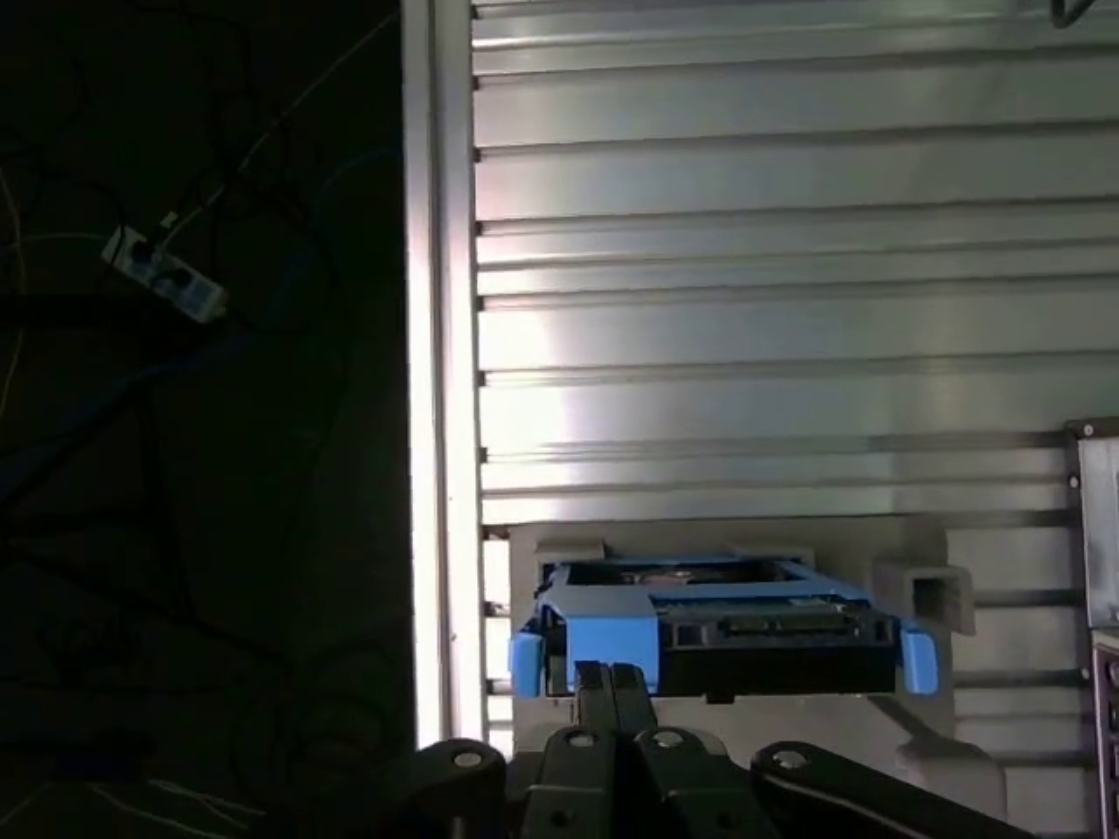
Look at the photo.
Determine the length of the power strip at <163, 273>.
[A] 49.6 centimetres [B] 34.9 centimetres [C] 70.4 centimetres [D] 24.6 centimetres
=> D
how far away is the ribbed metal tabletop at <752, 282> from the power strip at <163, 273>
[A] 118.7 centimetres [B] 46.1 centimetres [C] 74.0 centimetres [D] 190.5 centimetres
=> A
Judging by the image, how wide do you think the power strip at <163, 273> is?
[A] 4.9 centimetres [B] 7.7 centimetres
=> B
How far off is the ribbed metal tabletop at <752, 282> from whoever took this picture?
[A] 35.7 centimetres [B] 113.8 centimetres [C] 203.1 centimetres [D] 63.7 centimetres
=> A
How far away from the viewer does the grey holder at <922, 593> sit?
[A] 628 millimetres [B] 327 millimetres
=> B
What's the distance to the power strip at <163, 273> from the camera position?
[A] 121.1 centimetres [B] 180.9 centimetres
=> A
